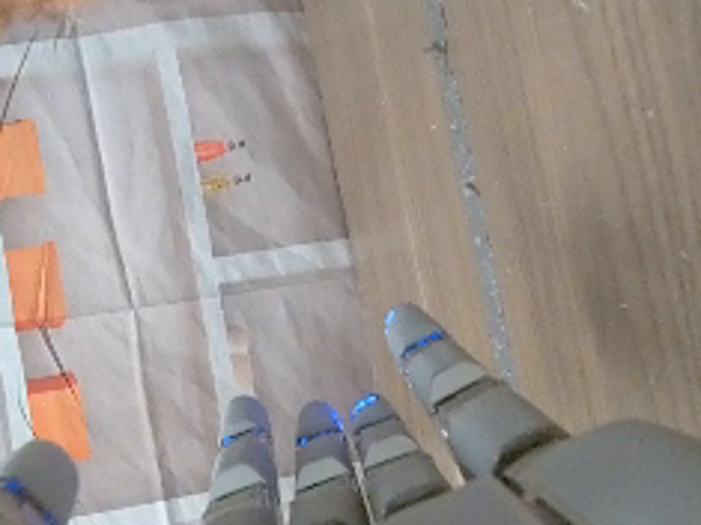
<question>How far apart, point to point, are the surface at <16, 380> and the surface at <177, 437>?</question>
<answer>12.8 centimeters</answer>
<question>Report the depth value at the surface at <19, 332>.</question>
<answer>48.9 centimeters</answer>
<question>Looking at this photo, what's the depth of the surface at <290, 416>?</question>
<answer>52.0 centimeters</answer>
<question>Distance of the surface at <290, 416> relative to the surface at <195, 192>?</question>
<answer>18.0 centimeters</answer>
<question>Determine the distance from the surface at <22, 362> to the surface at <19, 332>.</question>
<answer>2.1 centimeters</answer>
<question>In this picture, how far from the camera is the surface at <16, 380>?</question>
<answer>48.1 centimeters</answer>
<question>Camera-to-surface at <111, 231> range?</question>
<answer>51.7 centimeters</answer>
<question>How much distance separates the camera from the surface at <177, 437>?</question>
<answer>49.8 centimeters</answer>
